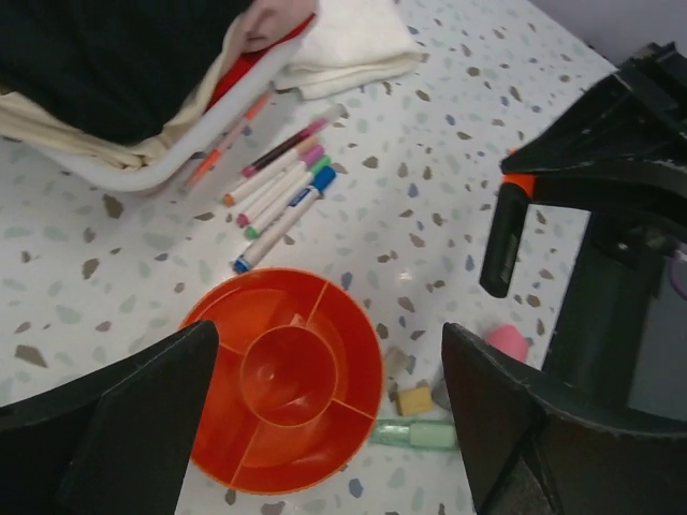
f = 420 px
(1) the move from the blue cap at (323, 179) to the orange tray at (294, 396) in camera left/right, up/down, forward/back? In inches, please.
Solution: left by 0.6 in, then down by 7.3 in, then back by 4.3 in
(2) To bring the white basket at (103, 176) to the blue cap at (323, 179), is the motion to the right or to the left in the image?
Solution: right
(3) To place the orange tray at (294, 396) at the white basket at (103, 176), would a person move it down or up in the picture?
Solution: up
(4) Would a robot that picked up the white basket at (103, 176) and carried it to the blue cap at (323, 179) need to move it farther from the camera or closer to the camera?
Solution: farther
